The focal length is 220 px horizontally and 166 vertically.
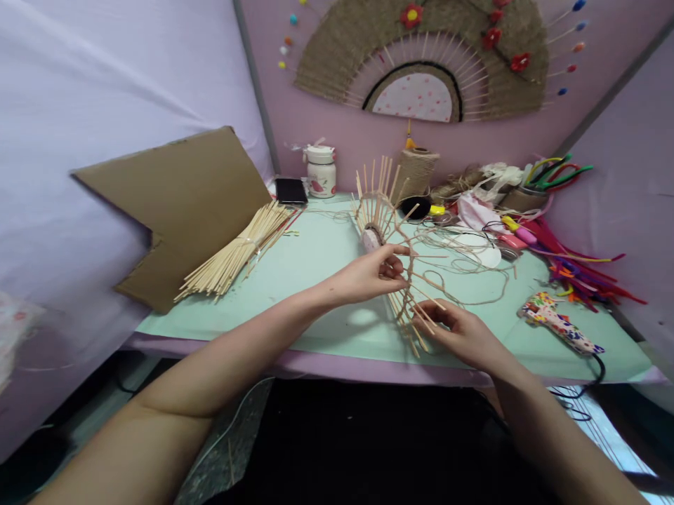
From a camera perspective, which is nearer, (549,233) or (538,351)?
(538,351)

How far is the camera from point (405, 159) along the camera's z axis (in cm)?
52.7

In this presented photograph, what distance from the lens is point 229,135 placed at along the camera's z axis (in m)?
0.45

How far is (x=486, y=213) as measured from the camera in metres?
0.54

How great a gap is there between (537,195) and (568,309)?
0.39m

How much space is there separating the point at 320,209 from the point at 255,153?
232 millimetres

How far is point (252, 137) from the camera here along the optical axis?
547 mm

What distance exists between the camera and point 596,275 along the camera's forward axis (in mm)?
381

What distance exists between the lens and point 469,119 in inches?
18.92

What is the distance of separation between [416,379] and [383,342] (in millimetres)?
75

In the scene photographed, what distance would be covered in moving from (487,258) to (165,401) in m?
0.57

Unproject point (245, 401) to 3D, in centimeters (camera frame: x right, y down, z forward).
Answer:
(-34.0, 74.5, 87.3)

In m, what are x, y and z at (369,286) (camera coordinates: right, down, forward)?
(0.037, 0.051, 0.249)

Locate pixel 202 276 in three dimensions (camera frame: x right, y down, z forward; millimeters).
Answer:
(-211, 51, 373)

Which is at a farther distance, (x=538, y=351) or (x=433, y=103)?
(x=433, y=103)

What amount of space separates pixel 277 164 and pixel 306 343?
64.2 centimetres

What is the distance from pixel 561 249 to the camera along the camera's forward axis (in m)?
0.46

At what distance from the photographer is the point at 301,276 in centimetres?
43.0

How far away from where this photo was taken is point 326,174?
0.62 meters

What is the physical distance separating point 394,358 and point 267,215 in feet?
1.48

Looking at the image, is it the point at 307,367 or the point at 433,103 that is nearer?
the point at 307,367
